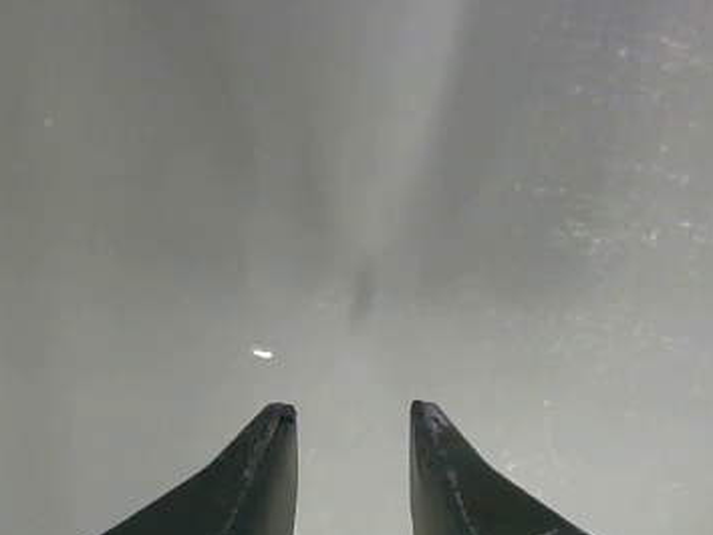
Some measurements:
What's the depth of the spot at (581, 417) in this frame? Round it. Say it as you would aloud.
Answer:
Eighteen centimetres
distance camera the spot at (27, 35)
Round it. Say it as you would aloud.
Answer:
Fourteen centimetres
What's the z-distance of the spot at (246, 415) from the camera? Round it. Say it as you would aloud.
Answer:
Nineteen centimetres
Can you tell how far the spot at (621, 260) is from the camera? Round it. Say it as you would aloud.
Answer:
Sixteen centimetres
closer to camera: the spot at (41, 443) or the spot at (204, 220)?
Answer:
The spot at (204, 220)
